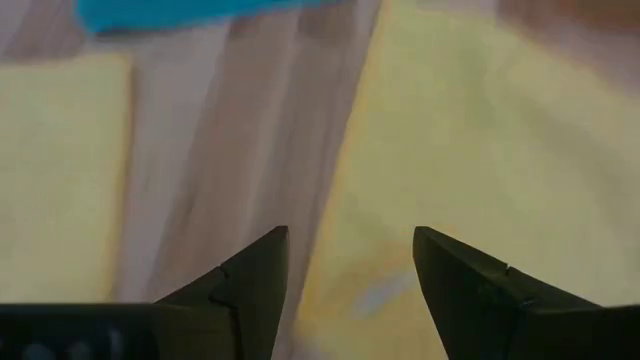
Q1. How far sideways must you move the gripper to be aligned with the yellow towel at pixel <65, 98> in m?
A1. Left 0.162 m.

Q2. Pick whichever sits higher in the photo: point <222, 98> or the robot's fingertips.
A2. Point <222, 98>.

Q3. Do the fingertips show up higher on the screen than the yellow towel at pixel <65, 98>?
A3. No.

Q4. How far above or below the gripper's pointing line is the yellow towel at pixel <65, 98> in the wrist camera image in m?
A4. Up 0.036 m.

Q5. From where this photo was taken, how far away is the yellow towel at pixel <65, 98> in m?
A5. 0.190 m.

